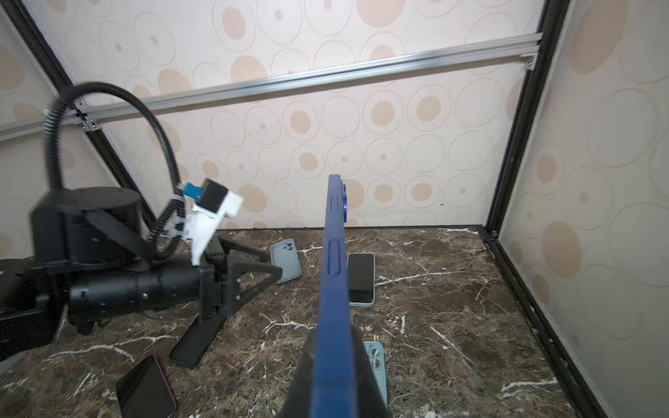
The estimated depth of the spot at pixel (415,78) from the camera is 54.6 centimeters.
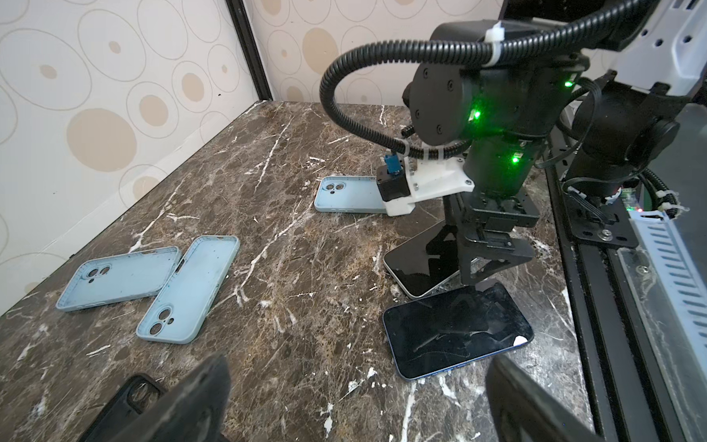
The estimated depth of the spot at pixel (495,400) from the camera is 8.9 centimeters.
